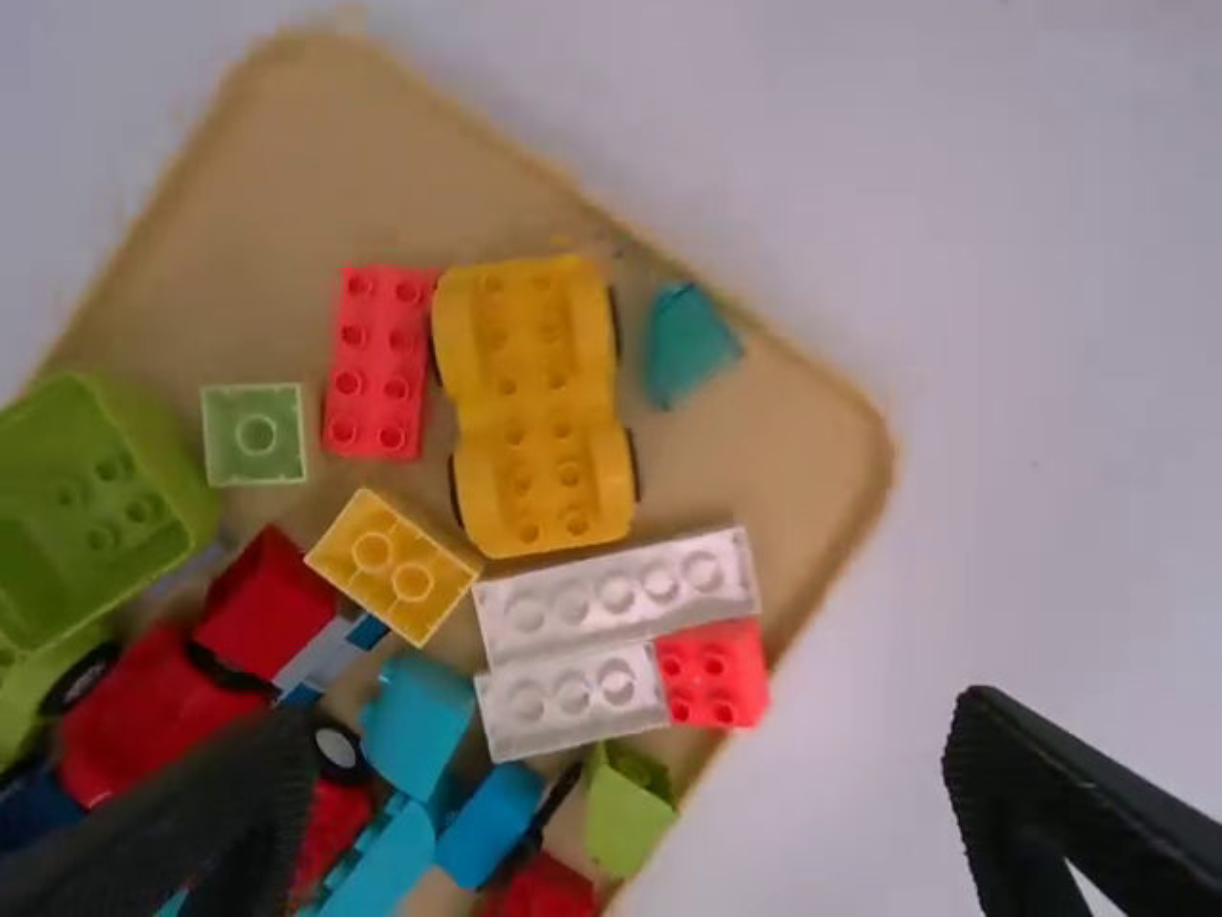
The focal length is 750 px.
The real width of the small yellow brick near [396, 566] is roughly 5 cm.
The straight-line distance between the small yellow brick near [396, 566] and the red brick near [379, 362] is 7 cm.
Measured point to point, the yellow wheeled chassis near [535, 407] and the green block near [98, 505] are 15 cm apart.
The small yellow brick near [396, 566] appears at a camera distance of 25 cm.
